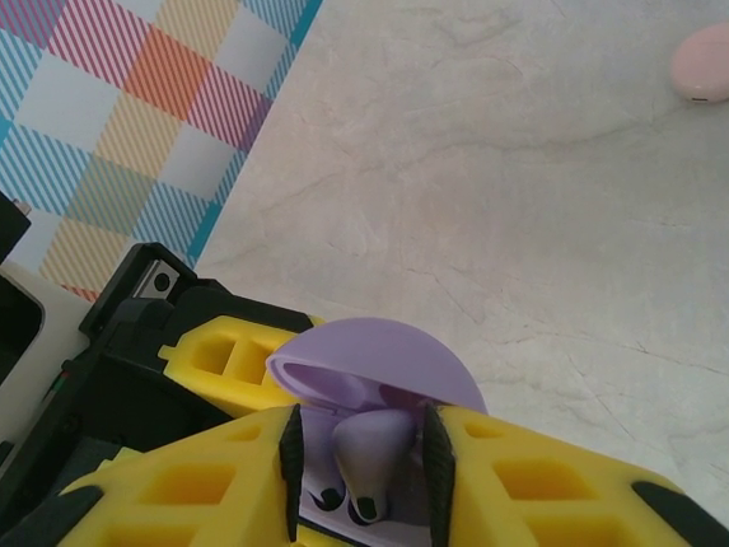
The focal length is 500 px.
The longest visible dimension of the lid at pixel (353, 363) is 4.0 cm.
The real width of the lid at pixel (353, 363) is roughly 1.8 cm.
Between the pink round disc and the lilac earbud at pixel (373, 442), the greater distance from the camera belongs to the pink round disc.
